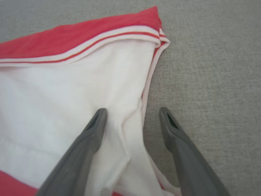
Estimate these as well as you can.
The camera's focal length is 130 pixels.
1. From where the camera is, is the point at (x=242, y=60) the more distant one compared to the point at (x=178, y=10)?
no
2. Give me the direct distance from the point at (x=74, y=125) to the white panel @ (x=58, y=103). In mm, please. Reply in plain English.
Straight-line distance, the point at (x=74, y=125) to the white panel @ (x=58, y=103): 25 mm.
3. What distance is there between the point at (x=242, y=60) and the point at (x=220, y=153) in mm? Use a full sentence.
The straight-line distance between the point at (x=242, y=60) and the point at (x=220, y=153) is 84 mm.
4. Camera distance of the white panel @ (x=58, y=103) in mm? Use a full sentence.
Along the camera's viewing axis, the white panel @ (x=58, y=103) is 114 mm out.
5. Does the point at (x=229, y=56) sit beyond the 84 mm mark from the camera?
yes
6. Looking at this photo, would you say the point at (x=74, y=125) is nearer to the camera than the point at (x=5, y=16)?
yes
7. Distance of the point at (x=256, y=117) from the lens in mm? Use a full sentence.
The distance from the camera to the point at (x=256, y=117) comes out to 89 mm.
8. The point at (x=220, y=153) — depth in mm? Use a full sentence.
The distance from the camera to the point at (x=220, y=153) comes out to 83 mm.
